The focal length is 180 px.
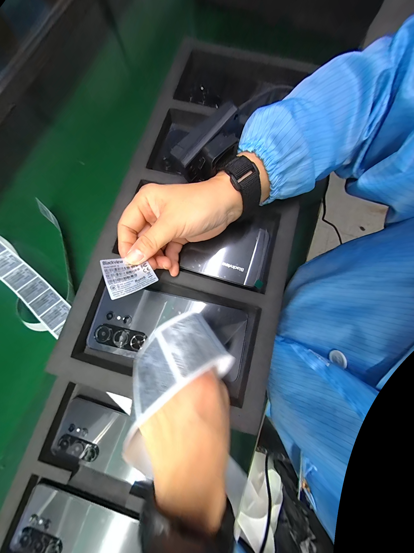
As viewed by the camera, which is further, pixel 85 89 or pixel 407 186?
pixel 85 89

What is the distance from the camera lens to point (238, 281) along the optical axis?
0.212m

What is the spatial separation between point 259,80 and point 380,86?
203mm

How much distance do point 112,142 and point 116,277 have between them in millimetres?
2142

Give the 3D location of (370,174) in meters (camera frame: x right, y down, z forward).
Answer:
(0.161, -0.100, 0.177)

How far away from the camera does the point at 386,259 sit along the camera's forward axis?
171 mm

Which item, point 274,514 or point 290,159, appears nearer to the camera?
point 290,159

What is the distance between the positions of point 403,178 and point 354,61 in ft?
0.355

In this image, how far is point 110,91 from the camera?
1364mm

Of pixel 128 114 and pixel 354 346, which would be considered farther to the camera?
pixel 128 114

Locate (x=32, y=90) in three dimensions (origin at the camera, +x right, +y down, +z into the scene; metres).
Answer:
(-1.197, -1.277, 1.235)

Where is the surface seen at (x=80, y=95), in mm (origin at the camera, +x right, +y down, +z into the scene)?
(-949, -1356, 1350)

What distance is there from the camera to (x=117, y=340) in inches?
7.77

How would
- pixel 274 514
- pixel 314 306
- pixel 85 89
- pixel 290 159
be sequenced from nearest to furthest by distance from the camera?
pixel 290 159
pixel 314 306
pixel 274 514
pixel 85 89

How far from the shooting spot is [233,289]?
19.9 centimetres

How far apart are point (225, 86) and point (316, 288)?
317mm

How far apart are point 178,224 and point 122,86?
1.910 m

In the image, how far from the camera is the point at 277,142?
0.157 metres

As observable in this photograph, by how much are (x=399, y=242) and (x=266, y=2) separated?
831mm

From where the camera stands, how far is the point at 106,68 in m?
1.241

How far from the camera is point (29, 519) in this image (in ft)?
0.785

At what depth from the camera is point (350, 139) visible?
17.9 cm

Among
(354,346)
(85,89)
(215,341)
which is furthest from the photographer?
(85,89)
